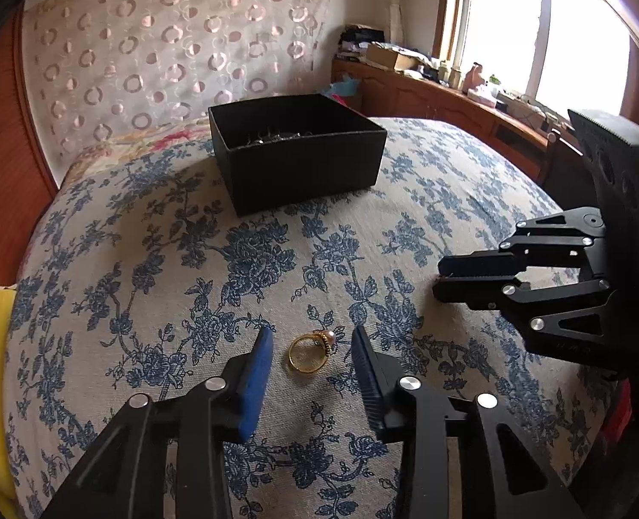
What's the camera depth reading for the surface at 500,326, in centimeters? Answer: Depth: 14.4 cm.
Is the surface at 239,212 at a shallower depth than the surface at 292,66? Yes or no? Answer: yes
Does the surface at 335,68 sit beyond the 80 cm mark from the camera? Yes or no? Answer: yes
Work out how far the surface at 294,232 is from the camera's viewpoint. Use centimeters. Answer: About 18.5 cm from the camera.
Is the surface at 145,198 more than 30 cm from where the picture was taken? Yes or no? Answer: no
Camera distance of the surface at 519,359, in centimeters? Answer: It's 12.7 cm away.
